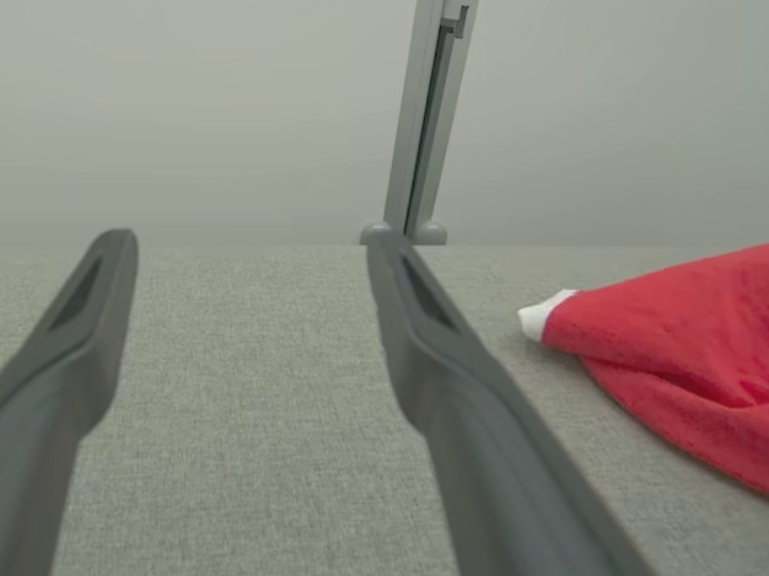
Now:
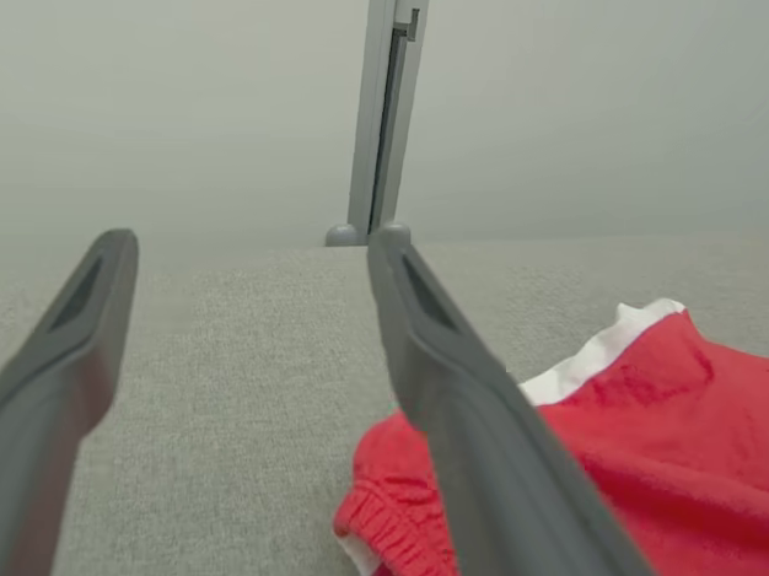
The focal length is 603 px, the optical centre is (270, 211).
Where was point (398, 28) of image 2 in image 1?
[445, 25]
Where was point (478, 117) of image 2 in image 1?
[523, 118]
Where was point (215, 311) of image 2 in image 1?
[259, 305]
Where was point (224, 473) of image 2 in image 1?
[274, 473]
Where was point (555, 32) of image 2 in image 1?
[608, 33]
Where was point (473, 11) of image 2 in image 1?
[524, 9]
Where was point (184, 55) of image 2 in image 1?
[227, 44]
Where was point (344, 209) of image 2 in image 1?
[381, 205]
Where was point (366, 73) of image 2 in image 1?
[410, 68]
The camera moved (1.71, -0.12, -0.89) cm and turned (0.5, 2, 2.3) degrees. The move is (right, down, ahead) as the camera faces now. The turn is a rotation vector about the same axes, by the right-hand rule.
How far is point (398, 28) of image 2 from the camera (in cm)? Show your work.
In image 1: (445, 25)
Lens distortion: small
Without the rotation = (445, 25) rotated by (-0.5, -2, -2.3) degrees = (415, 26)
Parallax in x = 415 - 398 = 17 px
Pixels from centre = 415 - 270 = 145 px
Depth = (focal length * move right - pixels from centre * move ahead) / parallax = (603 * 1.71 - 145 * (-0.89)) / 17 = (1031.13 - (-129.05)) / 17 = 1160.18 / 17 = 68.2 cm
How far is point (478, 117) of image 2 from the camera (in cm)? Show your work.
In image 1: (523, 118)
Lens distortion: small
Without the rotation = (523, 118) rotated by (-0.5, -2, -2.3) degrees = (495, 115)
Parallax in x = 495 - 478 = 17 px
Pixels from centre = 495 - 270 = 225 px
Depth = (focal length * move right - pixels from centre * move ahead) / parallax = (603 * 1.71 - 225 * (-0.89)) / 17 = (1031.13 - (-200.25)) / 17 = 1231.38 / 17 = 72.4 cm
